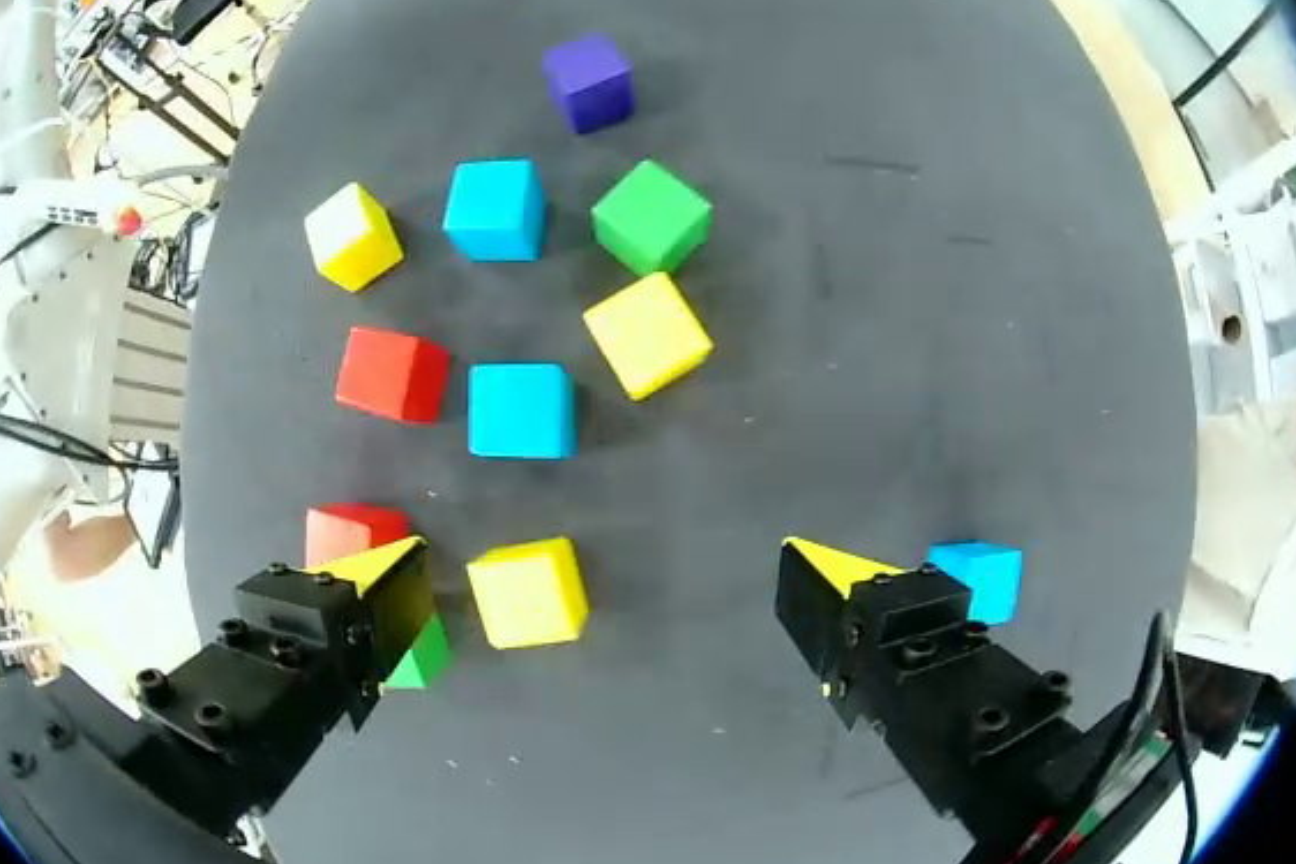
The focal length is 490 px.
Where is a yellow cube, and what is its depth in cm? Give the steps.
Location: (649, 335)
Edge pixels: (606, 360), (691, 308)
Apparent span = √((691 - 606)² + (360 - 308)²) = 100 px
True span ≈ 3.1 cm
Distance = focal length · true span / apparent span = 490 · 3.1 / 100 = 15.2 cm
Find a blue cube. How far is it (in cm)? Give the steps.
Location: (522, 404)
Edge pixels: (469, 411), (573, 411)
Apparent span = 573 - 469 = 104 px
True span ≈ 3.4 cm
Distance = focal length · true span / apparent span = 490 · 3.4 / 104 = 16.0 cm
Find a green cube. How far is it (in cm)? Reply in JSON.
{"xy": [649, 220], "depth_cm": 15.9}
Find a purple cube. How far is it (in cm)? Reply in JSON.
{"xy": [589, 74], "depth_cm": 17.2}
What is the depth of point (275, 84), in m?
0.226
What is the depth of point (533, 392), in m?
0.151
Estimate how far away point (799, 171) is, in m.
0.190
